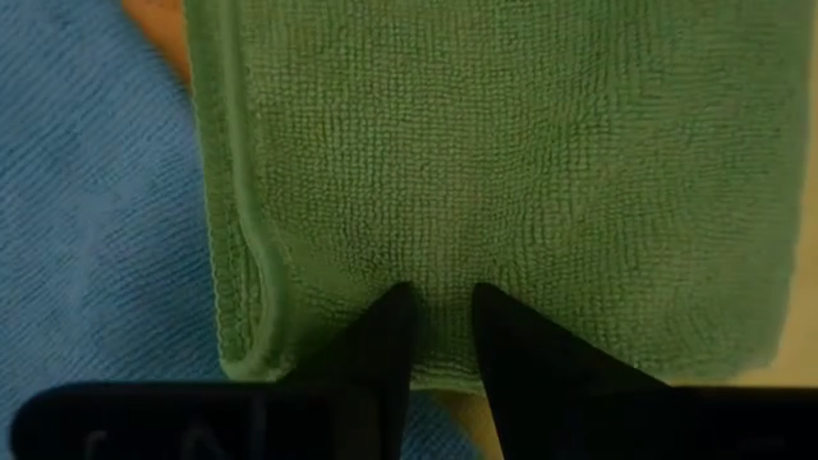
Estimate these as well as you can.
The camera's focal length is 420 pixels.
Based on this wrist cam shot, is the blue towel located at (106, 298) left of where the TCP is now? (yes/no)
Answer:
yes
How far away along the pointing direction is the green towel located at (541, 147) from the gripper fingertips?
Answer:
0.016 metres
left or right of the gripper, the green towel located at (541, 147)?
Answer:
right
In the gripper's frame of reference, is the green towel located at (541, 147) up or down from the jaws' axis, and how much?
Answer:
0.039 metres up
